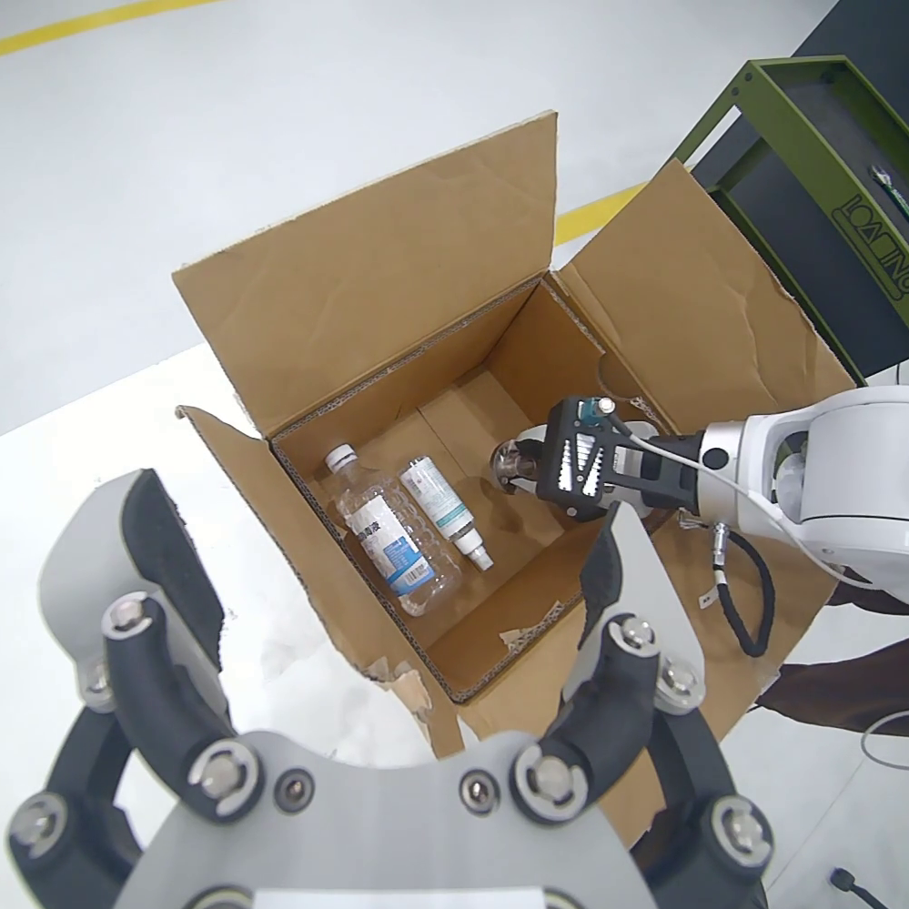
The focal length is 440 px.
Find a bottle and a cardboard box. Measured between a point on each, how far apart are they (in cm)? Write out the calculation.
Bottle: at (396, 539), depth ≈ 40.6 cm
Cardboard box: at (400, 321), depth ≈ 33.1 cm
Gap across the image ≈ 17.5 cm
Depth gap = 40.6 - 33.1 = 7.5 cm
Straight-line distance = √(gap across the image² + depth gap²) = √(17.5² + 7.5²) = 19.0 cm
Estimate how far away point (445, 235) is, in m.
0.31
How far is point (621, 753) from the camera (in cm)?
6.6
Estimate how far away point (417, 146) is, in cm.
143.2
